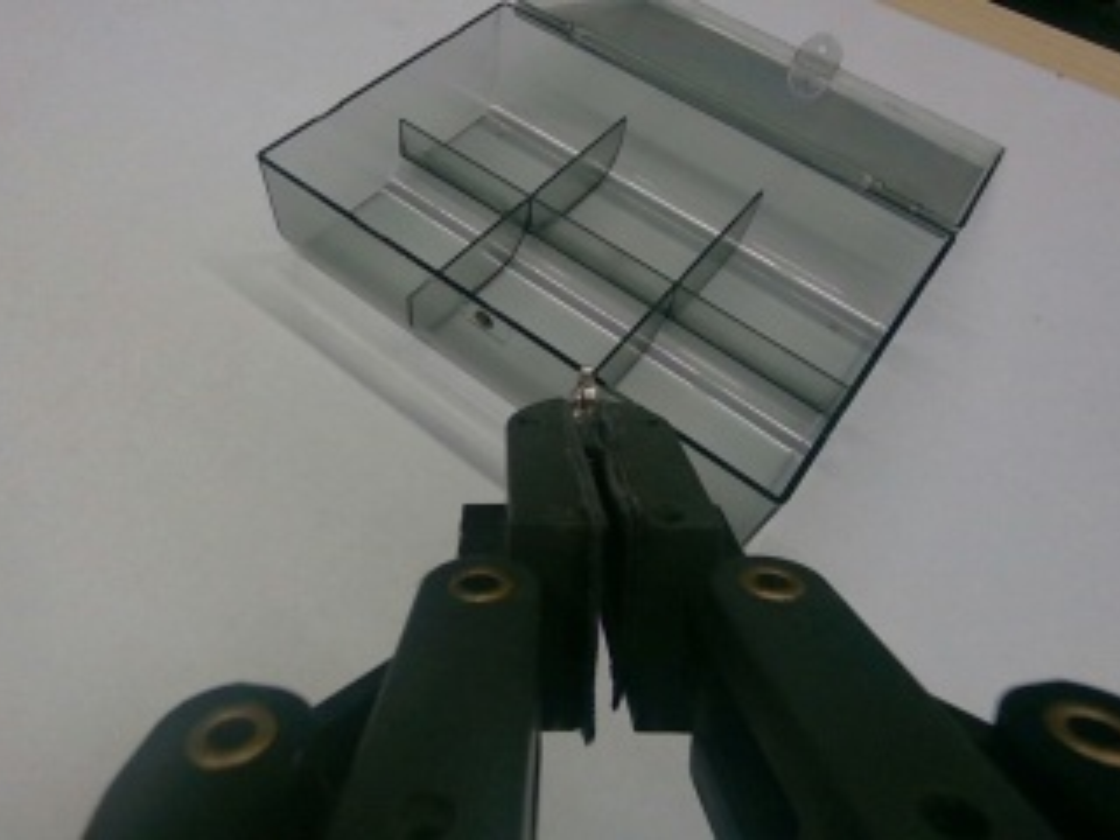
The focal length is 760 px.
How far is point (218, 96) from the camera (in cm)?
31.2
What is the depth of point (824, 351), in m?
0.259
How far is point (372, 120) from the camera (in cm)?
26.3
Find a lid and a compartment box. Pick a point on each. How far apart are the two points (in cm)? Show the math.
Lid: pixel (768, 85), depth ≈ 34.3 cm
Compartment box: pixel (617, 201), depth ≈ 29.3 cm
Difference in the image plane ≈ 10.1 cm
Depth difference = 34.3 − 29.3 = 5.0 cm
Straight-line distance = √(difference in the image plane² + depth difference²) = √(10.1² + 5.0²) = 11.3 cm
